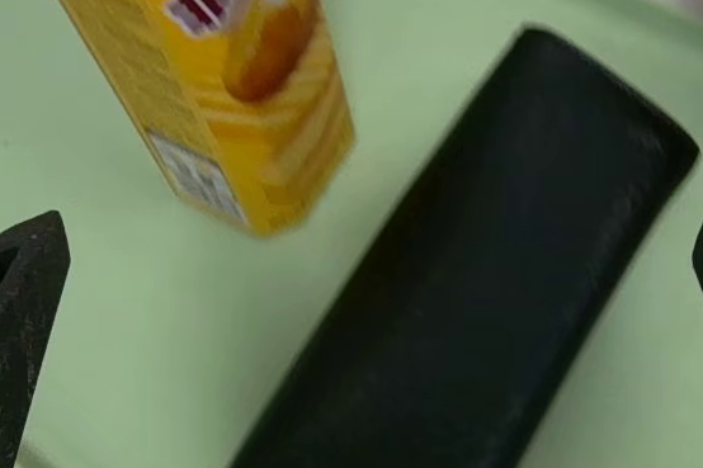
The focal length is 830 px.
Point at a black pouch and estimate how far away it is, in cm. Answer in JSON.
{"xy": [382, 449], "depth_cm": 22.2}
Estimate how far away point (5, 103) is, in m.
0.34
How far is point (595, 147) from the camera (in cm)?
25.0
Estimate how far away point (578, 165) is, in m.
0.25
